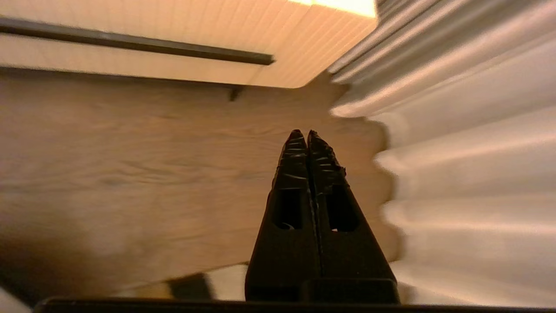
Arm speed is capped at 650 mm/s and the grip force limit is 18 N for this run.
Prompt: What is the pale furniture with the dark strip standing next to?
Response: It's next to the long pale curtain.

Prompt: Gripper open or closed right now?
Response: Closed, fingertips together.

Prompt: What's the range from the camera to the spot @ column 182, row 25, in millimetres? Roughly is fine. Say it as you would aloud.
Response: Four hundred thirty-six millimetres.

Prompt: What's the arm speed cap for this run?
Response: The arm speed cap is 650 mm/s.

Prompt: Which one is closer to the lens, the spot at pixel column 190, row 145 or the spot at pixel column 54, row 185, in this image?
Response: The spot at pixel column 54, row 185.

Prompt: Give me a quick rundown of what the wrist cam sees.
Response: The black gripper is pointing out over a brown wood-look floor. A cream piece of furniture with a dark horizontal strip is at the top, and a pale, folded curtain hangs down the right side. The light is warm and the image is a bit blurry.

